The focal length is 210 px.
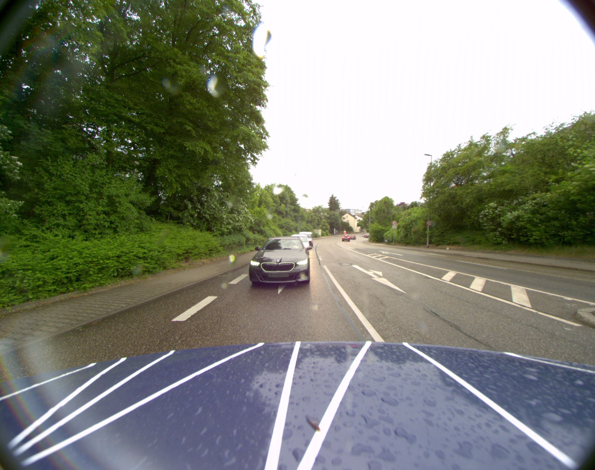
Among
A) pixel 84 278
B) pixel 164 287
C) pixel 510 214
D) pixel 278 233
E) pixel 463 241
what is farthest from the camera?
pixel 278 233

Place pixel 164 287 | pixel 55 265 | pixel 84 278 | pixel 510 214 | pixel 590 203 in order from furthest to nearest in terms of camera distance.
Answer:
pixel 510 214
pixel 590 203
pixel 164 287
pixel 84 278
pixel 55 265

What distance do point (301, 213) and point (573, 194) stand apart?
61.4 meters

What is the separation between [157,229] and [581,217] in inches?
806

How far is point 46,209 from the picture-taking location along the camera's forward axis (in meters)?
5.53

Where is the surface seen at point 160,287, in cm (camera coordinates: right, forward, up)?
(-430, 650, -156)

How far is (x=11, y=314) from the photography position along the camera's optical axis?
4.12 meters

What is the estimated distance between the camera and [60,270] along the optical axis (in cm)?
471

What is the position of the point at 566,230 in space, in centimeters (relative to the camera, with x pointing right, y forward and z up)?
(1491, 1165, 40)

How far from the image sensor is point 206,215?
12.3m

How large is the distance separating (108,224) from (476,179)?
86.5ft

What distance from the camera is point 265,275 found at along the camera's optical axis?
5877 millimetres

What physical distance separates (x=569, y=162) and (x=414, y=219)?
15646mm

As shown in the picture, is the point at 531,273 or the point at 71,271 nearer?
the point at 71,271

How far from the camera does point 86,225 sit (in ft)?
19.2

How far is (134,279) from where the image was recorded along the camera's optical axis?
22.2 ft

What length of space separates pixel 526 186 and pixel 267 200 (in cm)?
3315

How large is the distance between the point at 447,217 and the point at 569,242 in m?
9.36

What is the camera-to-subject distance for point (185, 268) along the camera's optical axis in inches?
351

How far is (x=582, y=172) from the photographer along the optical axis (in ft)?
31.0

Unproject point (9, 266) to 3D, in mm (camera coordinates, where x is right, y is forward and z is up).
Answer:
(-5738, 4154, -585)

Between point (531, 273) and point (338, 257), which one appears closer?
point (531, 273)

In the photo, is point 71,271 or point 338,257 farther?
point 338,257
